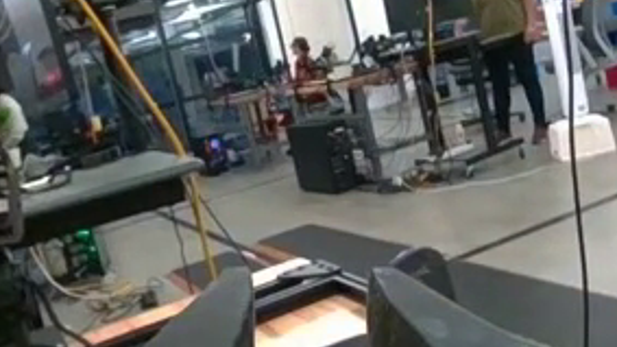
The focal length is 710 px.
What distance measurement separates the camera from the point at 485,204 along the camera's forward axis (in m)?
3.984

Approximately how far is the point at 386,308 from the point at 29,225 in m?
1.085

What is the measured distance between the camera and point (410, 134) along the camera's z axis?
16.223 feet

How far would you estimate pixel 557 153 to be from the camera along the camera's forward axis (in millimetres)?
4546

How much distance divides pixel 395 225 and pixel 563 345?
169.9cm

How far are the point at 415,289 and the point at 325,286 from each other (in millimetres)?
731

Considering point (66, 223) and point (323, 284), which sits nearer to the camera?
point (323, 284)

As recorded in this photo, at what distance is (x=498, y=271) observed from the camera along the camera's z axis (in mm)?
2990

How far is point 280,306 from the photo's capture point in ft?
2.613

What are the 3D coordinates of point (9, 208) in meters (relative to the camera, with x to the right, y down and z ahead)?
(-0.231, 0.027, 0.526)

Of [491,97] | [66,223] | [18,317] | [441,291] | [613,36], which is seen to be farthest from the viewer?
[613,36]

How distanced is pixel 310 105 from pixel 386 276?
5333 millimetres

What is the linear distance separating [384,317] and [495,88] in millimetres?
4883

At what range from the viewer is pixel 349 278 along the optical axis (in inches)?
32.07

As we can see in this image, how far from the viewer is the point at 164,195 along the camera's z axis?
1.190 meters

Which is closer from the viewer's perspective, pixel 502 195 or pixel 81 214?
pixel 81 214

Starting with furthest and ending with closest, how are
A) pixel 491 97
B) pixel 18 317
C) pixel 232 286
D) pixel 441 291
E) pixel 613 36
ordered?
1. pixel 613 36
2. pixel 491 97
3. pixel 441 291
4. pixel 18 317
5. pixel 232 286

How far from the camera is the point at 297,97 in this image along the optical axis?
5391 millimetres

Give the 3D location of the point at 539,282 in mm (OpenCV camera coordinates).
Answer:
(878, 418, 2777)

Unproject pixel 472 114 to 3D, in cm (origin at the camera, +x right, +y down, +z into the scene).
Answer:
(113.2, -41.2, 504.8)

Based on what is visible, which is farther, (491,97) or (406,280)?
(491,97)

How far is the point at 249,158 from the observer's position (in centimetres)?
570.2

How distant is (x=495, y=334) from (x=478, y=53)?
4.693m
